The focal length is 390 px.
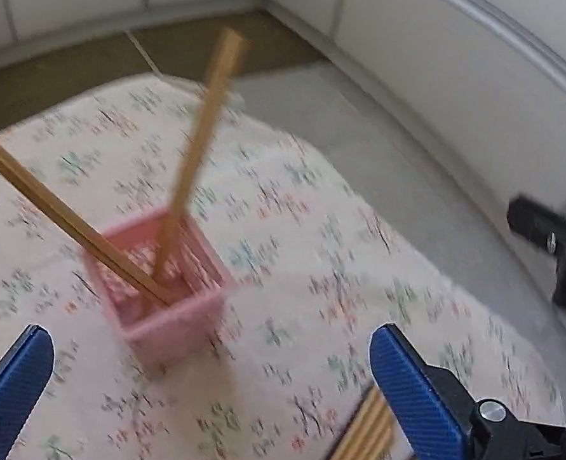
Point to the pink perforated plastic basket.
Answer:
[177, 333]

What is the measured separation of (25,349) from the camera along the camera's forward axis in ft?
0.267

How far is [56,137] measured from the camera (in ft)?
1.276

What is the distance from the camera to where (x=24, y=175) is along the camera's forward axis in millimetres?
180

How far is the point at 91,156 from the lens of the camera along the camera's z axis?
15.30 inches

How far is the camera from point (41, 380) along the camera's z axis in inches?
3.44

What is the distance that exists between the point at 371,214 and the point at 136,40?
3.181 ft

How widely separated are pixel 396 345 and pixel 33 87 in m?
1.080

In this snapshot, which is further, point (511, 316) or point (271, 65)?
point (271, 65)

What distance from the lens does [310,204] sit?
16.19 inches

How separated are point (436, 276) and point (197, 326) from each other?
26.4 cm

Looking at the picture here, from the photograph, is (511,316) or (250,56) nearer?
(511,316)

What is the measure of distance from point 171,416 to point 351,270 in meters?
0.209

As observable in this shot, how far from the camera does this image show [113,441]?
243 mm

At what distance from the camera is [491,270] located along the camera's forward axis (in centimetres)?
75.4

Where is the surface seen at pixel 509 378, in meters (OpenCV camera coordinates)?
(0.237, 0.148, 0.332)

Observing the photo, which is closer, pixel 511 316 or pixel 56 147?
pixel 56 147

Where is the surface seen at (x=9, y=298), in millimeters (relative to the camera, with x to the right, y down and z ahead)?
(-243, 65, 286)
